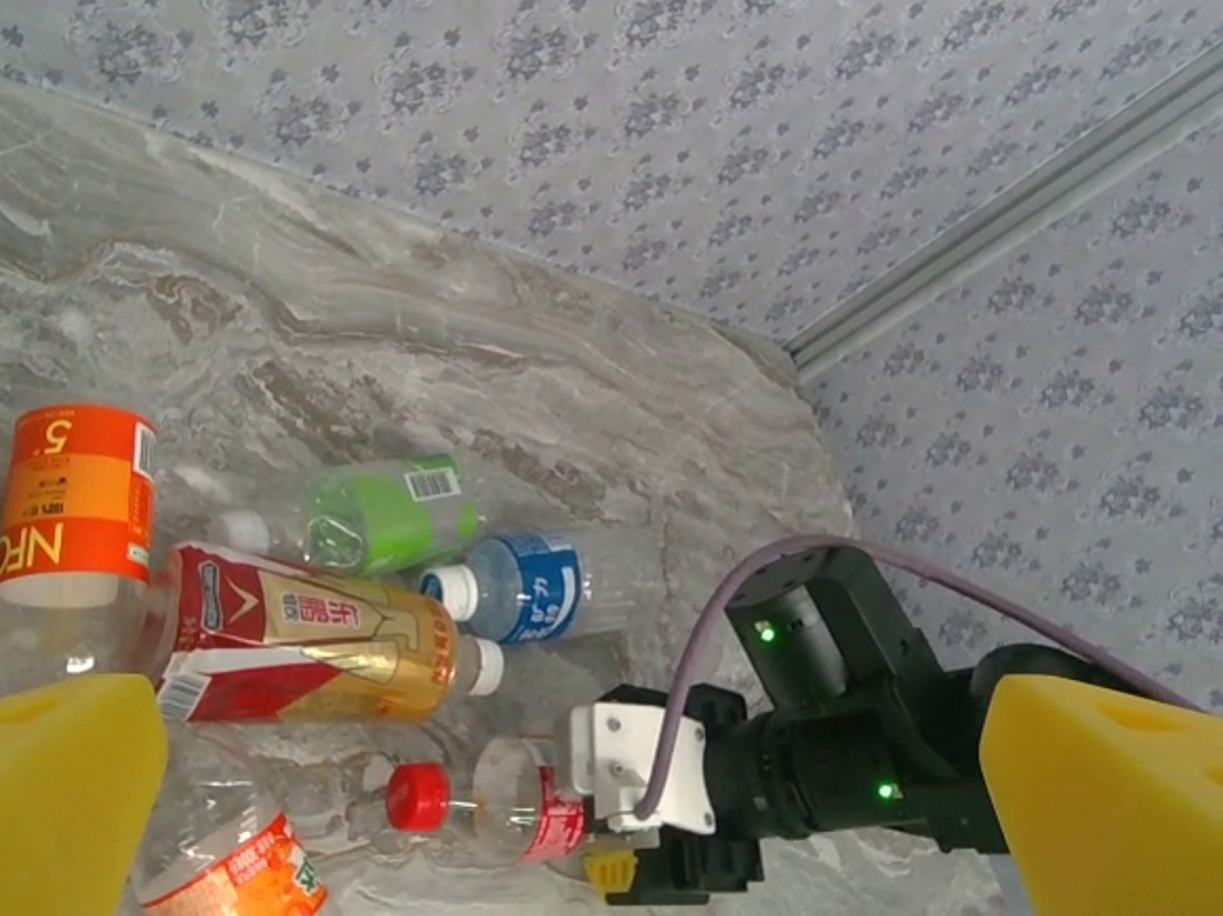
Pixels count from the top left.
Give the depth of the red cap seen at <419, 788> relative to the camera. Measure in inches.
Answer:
15.3 inches.
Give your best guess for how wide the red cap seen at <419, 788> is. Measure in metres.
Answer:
0.031 metres.
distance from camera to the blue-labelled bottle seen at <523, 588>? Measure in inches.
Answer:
18.3 inches.
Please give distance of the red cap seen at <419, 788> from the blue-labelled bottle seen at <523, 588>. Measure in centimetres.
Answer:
11.9 centimetres.
